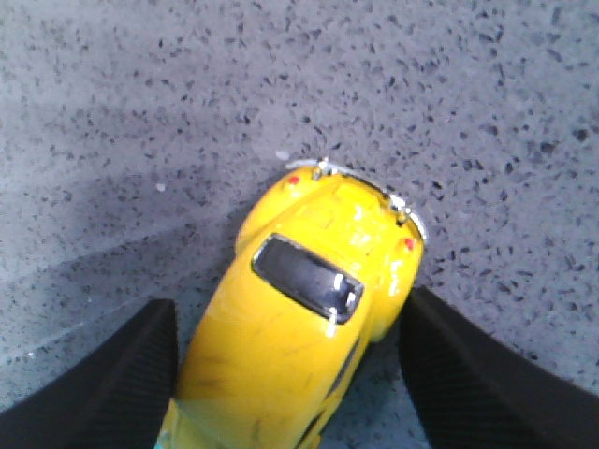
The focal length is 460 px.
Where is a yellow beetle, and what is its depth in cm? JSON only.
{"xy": [316, 282], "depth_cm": 10.5}
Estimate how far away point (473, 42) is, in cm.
12.2
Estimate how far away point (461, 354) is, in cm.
8.3
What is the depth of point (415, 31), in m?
0.13
